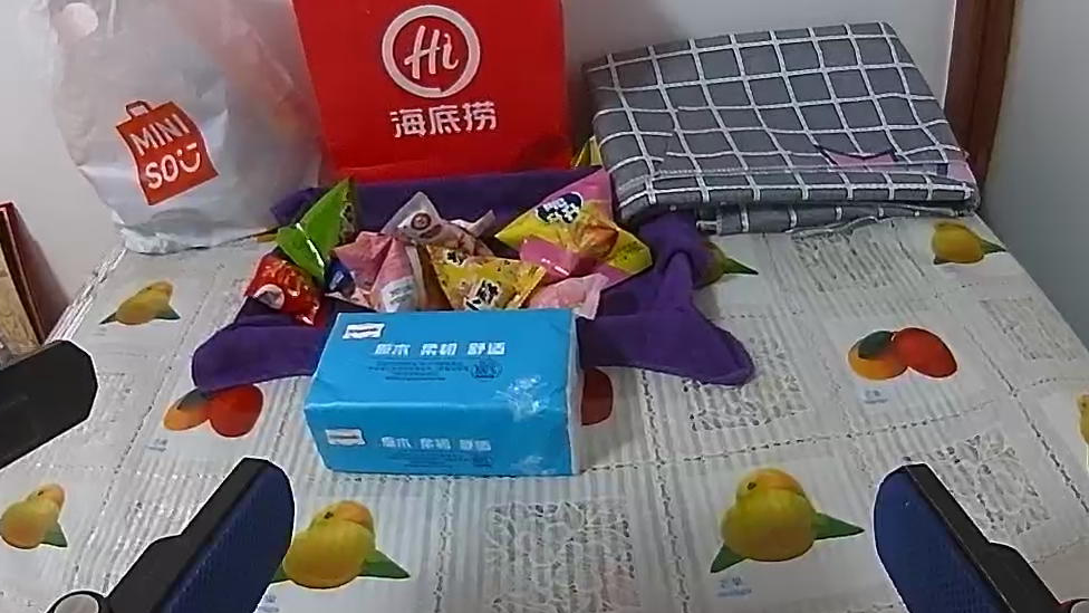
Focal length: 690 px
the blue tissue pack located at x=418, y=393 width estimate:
0.10 metres.
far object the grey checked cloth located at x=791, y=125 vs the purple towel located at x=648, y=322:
The grey checked cloth.
